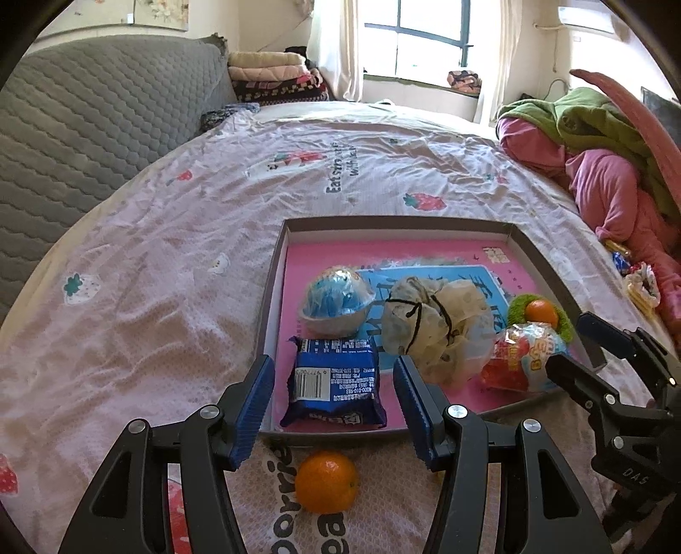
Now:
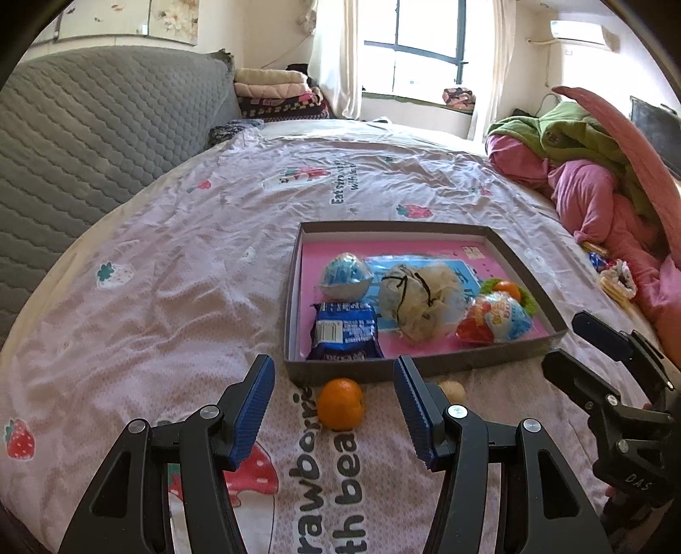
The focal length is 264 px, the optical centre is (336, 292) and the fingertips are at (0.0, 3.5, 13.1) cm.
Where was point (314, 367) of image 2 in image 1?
[291, 436]
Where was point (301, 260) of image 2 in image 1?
[285, 270]
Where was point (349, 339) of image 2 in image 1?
[339, 396]
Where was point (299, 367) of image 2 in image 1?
[271, 435]
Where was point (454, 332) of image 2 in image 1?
[480, 375]
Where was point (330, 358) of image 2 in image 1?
[314, 418]
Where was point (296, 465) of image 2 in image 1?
[270, 551]
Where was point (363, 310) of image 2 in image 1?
[360, 351]
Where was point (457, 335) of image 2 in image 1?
[483, 380]
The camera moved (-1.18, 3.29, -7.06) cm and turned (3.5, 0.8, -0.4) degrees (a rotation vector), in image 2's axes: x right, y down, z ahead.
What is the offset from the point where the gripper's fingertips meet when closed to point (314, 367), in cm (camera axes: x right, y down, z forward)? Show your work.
Match in image 1: (291, 436)
Lens distortion: too large to triangulate
Depth by eye ≈ 19.7 cm
Right of the camera ≈ -1.7 cm
Down from the camera ≈ 5.8 cm
From the fingertips = (right, down, depth) − fingertips = (-1.7, 5.8, 19.7) − (0.0, 3.5, 13.1) = (-1.7, 2.3, 6.6) cm
Is that point where the fingertips would close? no
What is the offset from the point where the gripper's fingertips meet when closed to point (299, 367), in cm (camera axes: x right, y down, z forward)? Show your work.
Match in image 1: (271, 435)
Lens distortion: too large to triangulate
Depth by eye ≈ 19.8 cm
Right of the camera ≈ -2.9 cm
Down from the camera ≈ 5.8 cm
From the fingertips = (right, down, depth) − fingertips = (-2.9, 5.8, 19.8) − (0.0, 3.5, 13.1) = (-2.9, 2.3, 6.7) cm
Is that point where the fingertips would close? no
